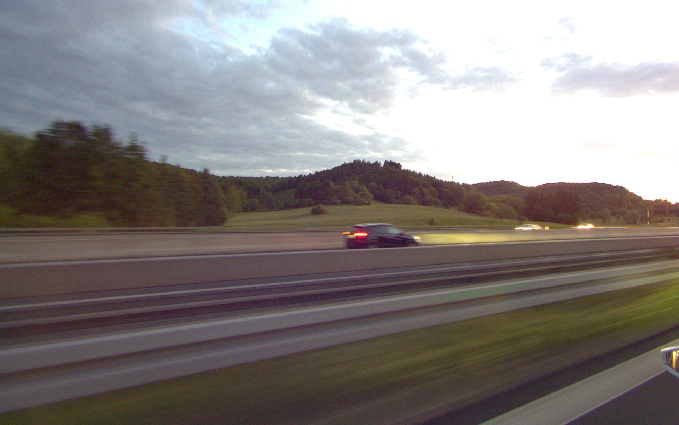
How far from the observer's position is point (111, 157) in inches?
2522

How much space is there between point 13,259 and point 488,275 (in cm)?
1708

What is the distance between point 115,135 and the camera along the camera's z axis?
6542cm

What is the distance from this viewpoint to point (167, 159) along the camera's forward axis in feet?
253

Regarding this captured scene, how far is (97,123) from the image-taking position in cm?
6453

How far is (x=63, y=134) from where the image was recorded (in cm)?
6358

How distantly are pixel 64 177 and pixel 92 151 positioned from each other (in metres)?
6.29

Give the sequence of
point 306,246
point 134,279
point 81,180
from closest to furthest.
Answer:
1. point 134,279
2. point 306,246
3. point 81,180

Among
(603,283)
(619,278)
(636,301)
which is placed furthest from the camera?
(636,301)

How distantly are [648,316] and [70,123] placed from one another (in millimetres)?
82677

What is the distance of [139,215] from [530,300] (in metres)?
71.7

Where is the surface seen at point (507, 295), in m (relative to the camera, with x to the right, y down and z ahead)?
(1.92, 0.90, 4.05)

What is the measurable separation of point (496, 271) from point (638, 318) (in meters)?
3.38

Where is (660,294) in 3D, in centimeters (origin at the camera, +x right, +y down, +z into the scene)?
(581, 140, 637)

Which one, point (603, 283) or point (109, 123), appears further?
point (109, 123)

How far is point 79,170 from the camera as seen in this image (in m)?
61.7

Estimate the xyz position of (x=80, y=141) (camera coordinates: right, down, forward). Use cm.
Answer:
(-4773, -1284, 6346)

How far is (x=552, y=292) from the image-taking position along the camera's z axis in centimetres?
452

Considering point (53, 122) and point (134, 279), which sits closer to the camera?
point (134, 279)

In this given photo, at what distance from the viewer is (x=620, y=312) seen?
5.16m

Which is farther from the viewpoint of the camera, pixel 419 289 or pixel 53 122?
pixel 53 122

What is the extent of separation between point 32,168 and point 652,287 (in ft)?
276

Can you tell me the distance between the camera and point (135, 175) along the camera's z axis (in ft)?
214
